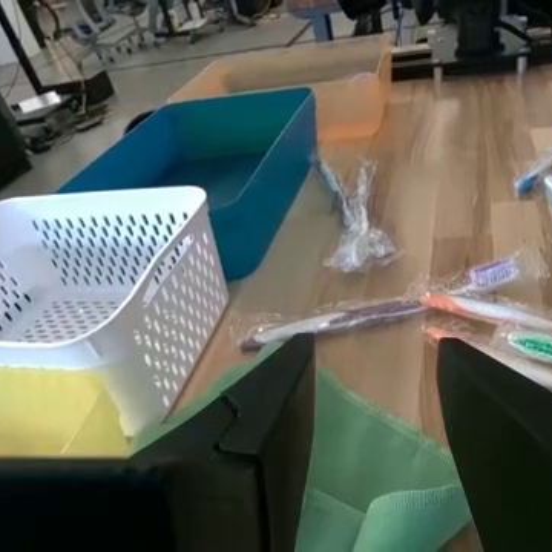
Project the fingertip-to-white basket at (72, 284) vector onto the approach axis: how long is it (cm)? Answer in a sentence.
The axial distance from the jaws to the white basket is 28.2 centimeters.
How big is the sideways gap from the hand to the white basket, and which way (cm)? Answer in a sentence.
Laterally, the white basket lies away from the gripper tips by 22.4 centimeters left.
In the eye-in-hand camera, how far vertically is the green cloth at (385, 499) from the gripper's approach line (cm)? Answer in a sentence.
The up/down move of the end effector in its own frame that lines it up with the green cloth is 9.5 centimeters down.
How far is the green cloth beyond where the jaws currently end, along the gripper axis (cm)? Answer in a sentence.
The remaining forward travel before the fingers are even with the green cloth is 6.1 centimeters.
